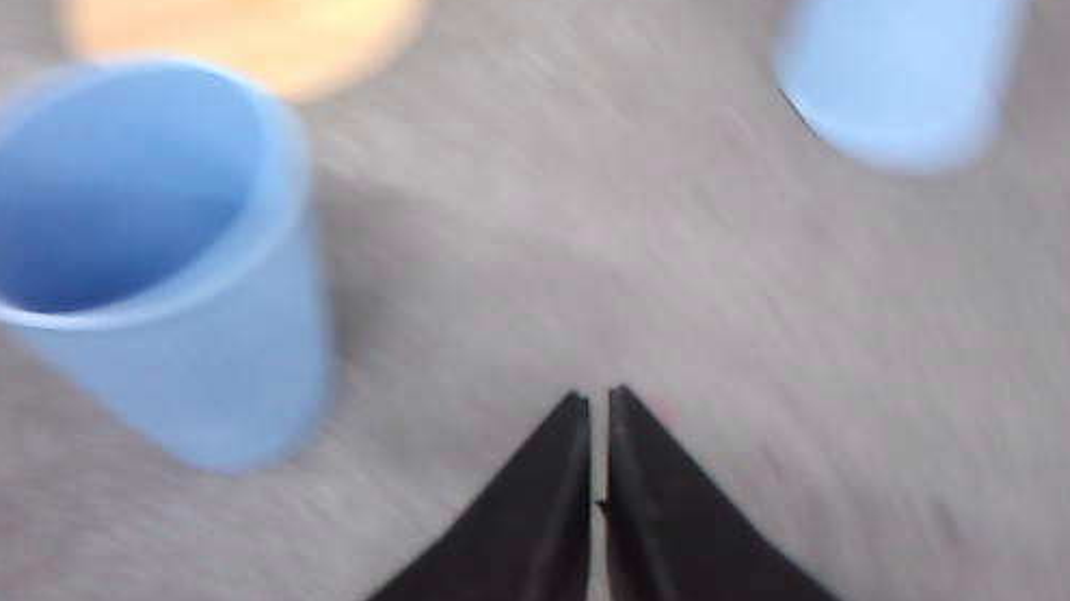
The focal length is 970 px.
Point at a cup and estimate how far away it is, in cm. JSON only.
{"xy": [124, 215], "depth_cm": 28.7}
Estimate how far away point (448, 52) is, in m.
0.419
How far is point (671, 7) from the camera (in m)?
0.438
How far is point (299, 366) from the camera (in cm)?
28.1
